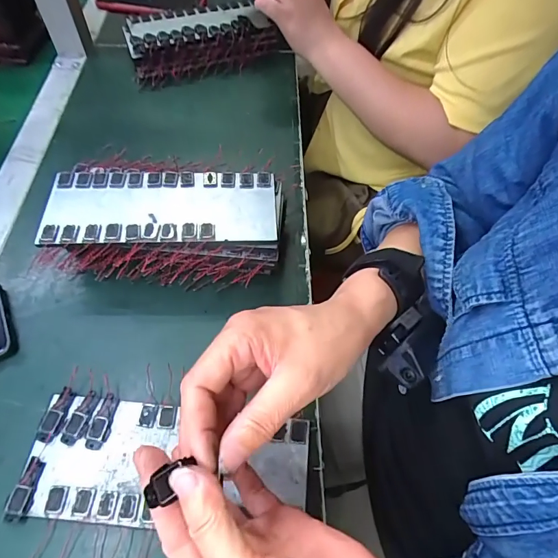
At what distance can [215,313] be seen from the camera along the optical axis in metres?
0.37

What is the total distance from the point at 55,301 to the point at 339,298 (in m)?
0.26

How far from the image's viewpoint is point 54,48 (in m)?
0.55

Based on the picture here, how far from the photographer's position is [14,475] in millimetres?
291

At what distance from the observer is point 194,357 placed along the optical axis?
13.71 inches

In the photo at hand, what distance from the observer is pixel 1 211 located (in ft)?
1.36

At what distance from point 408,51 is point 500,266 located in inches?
14.65

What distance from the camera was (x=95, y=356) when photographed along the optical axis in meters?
0.34

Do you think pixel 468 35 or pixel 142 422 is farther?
pixel 468 35

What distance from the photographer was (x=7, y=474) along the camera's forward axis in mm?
291

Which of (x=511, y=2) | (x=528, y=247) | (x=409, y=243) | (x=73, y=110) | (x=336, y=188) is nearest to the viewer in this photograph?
(x=528, y=247)

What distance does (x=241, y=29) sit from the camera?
1.812 feet

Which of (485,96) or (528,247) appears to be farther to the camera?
(485,96)

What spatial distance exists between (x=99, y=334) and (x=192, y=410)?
181 mm

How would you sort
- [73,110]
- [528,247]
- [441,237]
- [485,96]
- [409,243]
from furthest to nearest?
[73,110]
[485,96]
[409,243]
[441,237]
[528,247]

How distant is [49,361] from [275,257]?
0.21 m

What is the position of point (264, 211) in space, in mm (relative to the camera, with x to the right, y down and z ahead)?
(-13, -61, 358)

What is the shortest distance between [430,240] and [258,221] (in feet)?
0.47

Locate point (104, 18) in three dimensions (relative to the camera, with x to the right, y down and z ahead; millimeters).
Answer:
(-281, -421, 635)

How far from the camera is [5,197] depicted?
1.393 feet

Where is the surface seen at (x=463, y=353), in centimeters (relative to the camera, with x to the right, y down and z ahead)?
(11.7, 4.7, 25.7)

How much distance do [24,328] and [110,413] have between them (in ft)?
0.38
